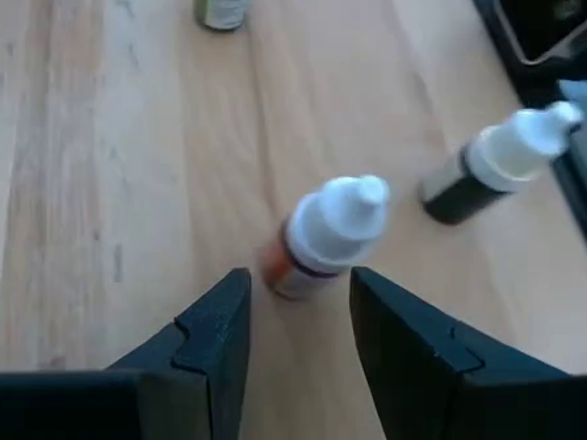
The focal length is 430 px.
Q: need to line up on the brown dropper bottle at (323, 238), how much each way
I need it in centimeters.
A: 0.3 centimeters right, 2.0 centimeters up.
